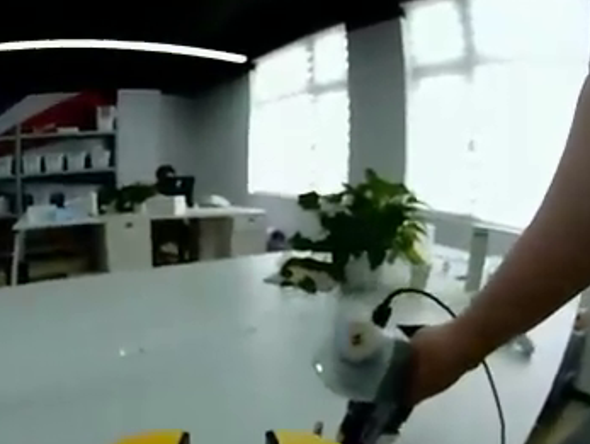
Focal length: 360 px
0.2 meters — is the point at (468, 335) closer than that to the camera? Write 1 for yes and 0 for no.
0
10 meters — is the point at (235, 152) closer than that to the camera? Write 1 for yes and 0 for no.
1
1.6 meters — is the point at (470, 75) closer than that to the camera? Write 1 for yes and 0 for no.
0
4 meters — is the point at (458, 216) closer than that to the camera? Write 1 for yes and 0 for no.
1
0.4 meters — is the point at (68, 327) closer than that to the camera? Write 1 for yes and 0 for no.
0
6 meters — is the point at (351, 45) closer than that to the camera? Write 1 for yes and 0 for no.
1
